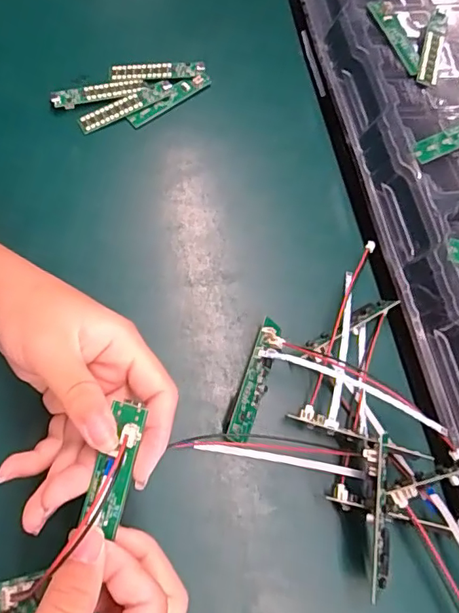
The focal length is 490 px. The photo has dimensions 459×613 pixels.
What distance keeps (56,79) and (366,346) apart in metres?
0.336

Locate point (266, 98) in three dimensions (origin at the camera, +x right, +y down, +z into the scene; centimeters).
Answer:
(3.0, -19.1, 42.4)

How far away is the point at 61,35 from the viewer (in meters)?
0.428

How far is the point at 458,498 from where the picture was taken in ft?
1.054

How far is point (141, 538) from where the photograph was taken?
232 mm

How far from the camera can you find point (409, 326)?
352 mm

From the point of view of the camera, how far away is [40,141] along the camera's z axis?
1.227 feet

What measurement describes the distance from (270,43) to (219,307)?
267 millimetres

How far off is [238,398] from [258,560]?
0.090m

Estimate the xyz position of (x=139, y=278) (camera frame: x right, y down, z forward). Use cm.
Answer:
(-7.0, -2.4, 35.5)

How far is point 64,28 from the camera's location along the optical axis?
0.433 metres

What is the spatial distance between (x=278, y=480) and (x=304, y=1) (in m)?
0.408

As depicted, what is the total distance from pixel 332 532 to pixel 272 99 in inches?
13.25

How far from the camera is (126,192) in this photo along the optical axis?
371 millimetres

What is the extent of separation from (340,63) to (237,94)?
89mm

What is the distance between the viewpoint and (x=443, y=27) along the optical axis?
42.4cm

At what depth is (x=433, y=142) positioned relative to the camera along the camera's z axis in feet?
1.258

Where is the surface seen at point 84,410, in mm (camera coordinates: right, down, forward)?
(-67, 44, 219)
